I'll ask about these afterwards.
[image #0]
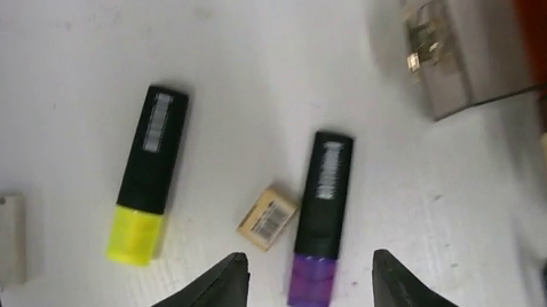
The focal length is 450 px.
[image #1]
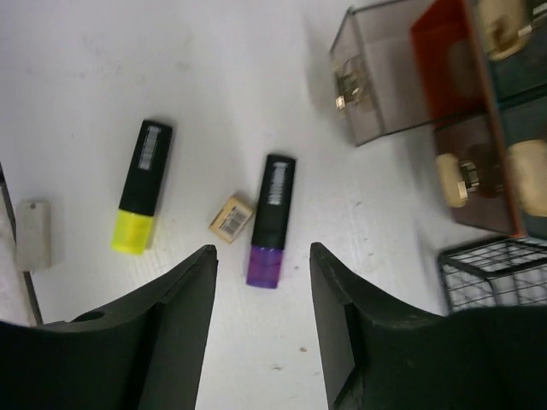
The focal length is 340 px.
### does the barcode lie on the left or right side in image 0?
left

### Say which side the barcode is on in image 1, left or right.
left

